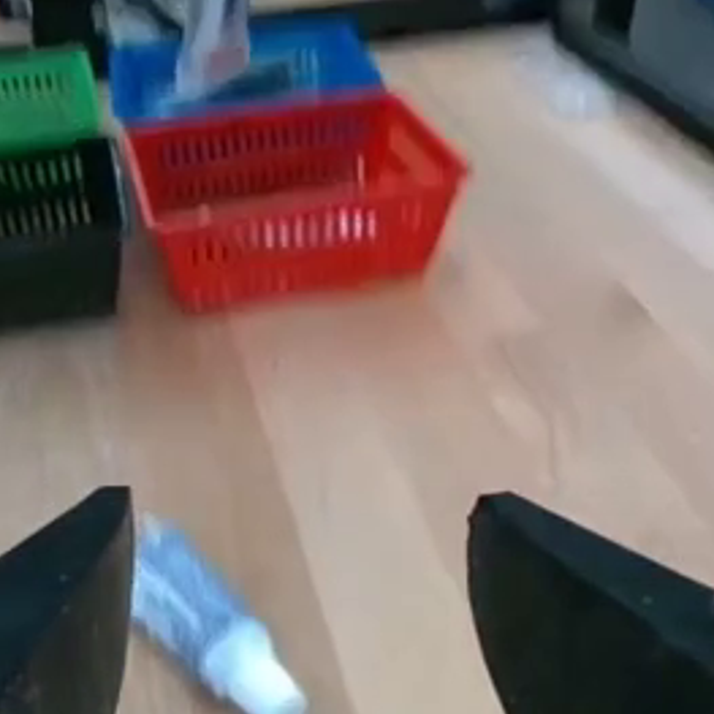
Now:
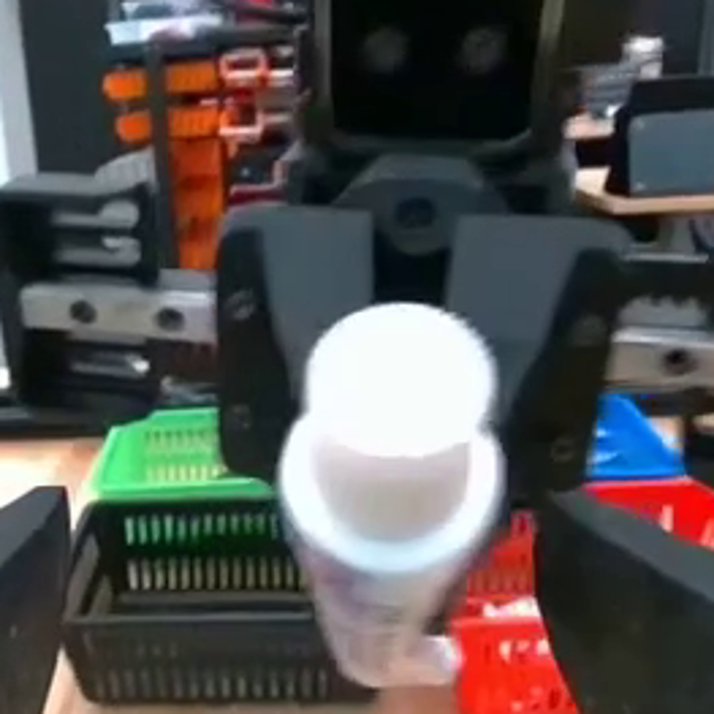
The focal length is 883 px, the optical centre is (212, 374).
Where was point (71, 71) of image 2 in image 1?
out of view
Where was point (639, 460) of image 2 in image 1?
[347, 79]
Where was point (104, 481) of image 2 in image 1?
out of view
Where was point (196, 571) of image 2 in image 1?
out of view
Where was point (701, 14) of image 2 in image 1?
out of view
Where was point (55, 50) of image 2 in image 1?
out of view
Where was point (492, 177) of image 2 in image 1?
out of view
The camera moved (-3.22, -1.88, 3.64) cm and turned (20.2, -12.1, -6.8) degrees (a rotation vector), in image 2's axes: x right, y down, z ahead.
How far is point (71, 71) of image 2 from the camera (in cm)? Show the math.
Same point in image 1: out of view, so can't triangulate
Depth by eye ≈ 413.5 cm
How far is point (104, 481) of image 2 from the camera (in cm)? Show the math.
Same point in image 1: out of view, so can't triangulate
Depth by eye ≈ 48.2 cm
